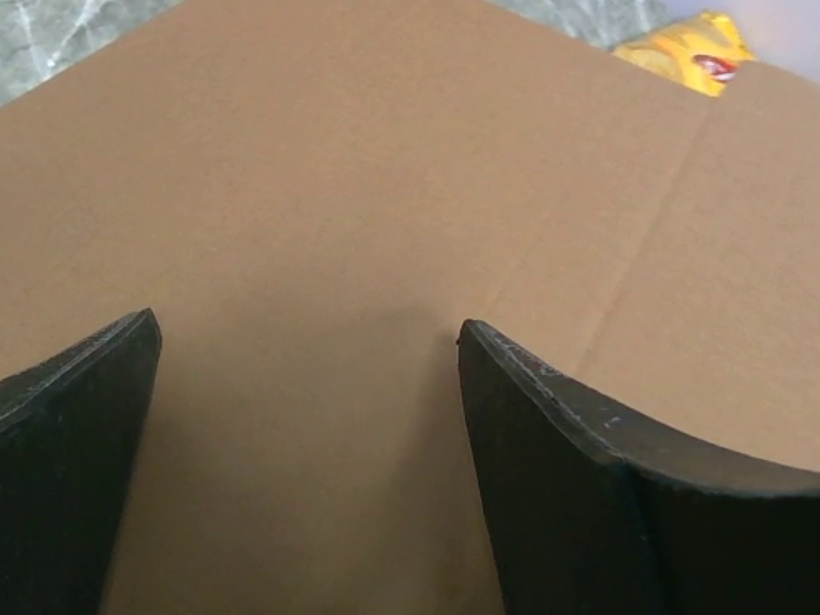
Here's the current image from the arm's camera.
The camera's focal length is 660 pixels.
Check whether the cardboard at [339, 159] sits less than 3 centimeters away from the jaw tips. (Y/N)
N
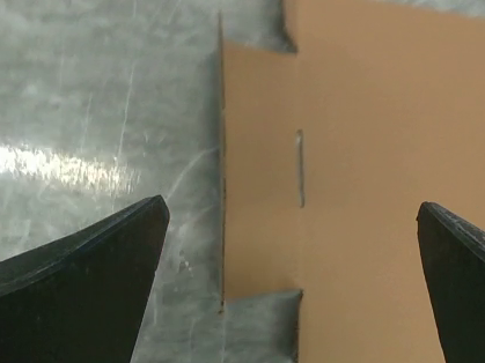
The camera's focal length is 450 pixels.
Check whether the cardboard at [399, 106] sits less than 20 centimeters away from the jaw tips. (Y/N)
N
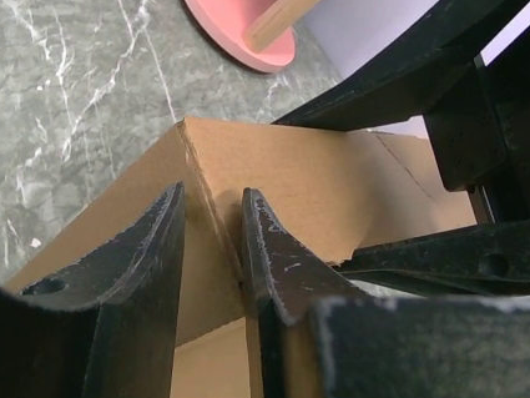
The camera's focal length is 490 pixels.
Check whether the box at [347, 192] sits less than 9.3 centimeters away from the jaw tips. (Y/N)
Y
